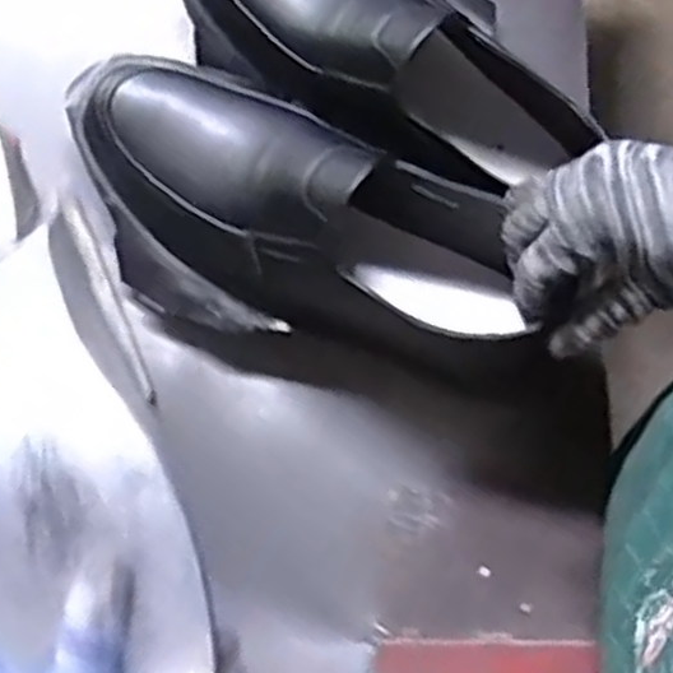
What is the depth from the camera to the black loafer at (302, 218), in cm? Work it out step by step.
Edge pixels: (75, 144), (534, 337)
True span across the view: about 27.8 cm
Span in the image = sqrt((534 - 75)^2 + (337 - 144)^2) = 498 px
Focal length: about 940 px
Depth = focal length * true span / span in the image = 940 * 27.8 / 498 = 52.5 cm
